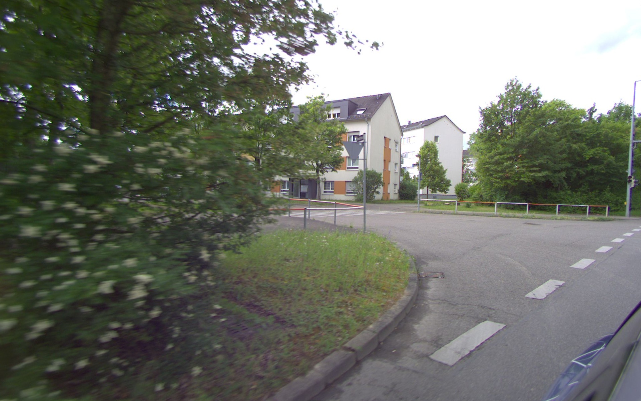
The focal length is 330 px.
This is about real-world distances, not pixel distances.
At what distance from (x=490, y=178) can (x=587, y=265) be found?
26056 millimetres

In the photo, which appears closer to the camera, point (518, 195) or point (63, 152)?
point (63, 152)

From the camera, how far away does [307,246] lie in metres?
7.02

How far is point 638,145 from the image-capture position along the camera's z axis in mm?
29233

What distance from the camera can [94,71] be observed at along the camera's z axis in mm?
2645

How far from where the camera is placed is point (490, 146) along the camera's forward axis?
1140 inches

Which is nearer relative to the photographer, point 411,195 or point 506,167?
point 506,167

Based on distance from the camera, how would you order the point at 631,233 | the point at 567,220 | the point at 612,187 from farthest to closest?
1. the point at 612,187
2. the point at 567,220
3. the point at 631,233

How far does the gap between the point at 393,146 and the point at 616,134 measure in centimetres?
2135

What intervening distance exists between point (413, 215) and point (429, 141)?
32.1 metres

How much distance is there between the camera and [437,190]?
171 feet

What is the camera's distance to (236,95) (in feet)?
8.74

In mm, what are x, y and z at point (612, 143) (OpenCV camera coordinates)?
(25830, -4441, 28902)

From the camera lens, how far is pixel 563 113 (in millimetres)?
29878

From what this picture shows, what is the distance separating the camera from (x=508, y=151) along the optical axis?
96.7 feet

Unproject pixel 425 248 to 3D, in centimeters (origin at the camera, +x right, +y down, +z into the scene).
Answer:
(310, 141, 941)

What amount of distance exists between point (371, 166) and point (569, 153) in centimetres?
1786

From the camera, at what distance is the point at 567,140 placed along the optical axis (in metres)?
28.4

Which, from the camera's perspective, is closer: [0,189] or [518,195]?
[0,189]

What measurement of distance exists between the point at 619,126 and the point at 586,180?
671cm

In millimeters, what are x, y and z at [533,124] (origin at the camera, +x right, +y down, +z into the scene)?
(17762, -5650, 27123)

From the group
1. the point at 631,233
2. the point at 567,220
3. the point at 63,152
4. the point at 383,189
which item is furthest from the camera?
the point at 383,189

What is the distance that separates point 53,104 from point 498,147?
32.3 meters
